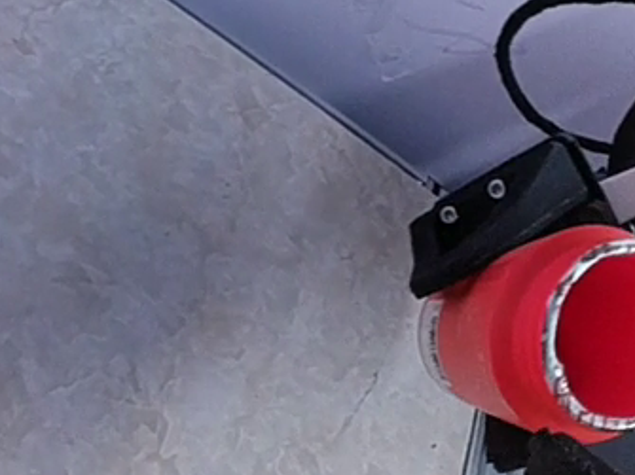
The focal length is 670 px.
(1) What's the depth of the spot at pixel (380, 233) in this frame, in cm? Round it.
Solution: It's about 59cm away.
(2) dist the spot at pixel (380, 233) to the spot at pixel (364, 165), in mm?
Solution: About 81mm, straight-line.
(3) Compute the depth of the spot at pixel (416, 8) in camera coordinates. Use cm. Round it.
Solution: It's 64cm away.
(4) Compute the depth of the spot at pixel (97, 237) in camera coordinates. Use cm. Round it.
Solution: Roughly 43cm from the viewpoint.
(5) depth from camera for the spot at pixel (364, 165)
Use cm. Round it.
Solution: Depth: 64cm.
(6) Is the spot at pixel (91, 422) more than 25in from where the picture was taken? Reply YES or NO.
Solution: NO.
